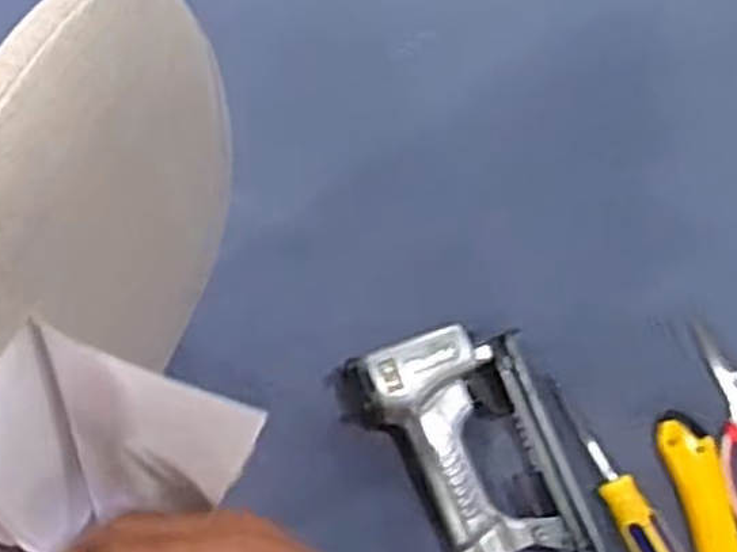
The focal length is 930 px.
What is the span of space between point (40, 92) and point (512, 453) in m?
0.510

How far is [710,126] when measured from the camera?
2.582 feet

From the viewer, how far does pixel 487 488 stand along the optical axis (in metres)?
0.708

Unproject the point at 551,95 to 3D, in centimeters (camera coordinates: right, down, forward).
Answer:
(15.0, -15.2, 79.4)

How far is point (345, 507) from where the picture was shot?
0.701m

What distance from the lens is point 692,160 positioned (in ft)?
2.570

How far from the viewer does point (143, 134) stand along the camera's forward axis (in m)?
0.347

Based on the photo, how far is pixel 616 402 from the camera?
75.0 cm

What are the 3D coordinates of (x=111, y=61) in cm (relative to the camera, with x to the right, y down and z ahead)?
(-9.0, -7.4, 31.1)

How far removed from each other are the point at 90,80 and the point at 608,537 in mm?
539

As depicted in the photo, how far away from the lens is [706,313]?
77.3 cm

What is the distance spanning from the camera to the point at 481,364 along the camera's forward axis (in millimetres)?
705

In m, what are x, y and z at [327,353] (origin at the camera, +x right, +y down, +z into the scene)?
(-0.036, 0.062, 0.747)

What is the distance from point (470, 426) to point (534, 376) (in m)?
0.065

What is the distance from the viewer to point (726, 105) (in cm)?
79.2

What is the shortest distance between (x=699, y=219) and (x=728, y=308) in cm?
7.5
